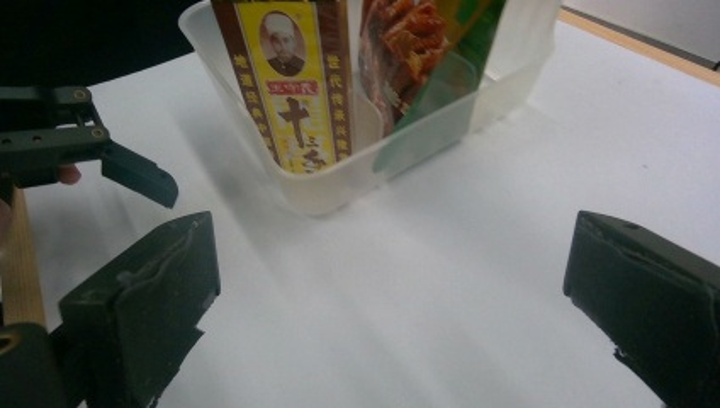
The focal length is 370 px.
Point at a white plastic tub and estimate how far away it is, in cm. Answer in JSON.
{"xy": [316, 192], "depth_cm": 21.4}
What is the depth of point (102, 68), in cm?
101.7
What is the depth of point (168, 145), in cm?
29.5
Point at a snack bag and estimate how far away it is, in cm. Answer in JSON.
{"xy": [286, 36], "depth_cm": 17.4}
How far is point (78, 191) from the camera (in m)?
0.266
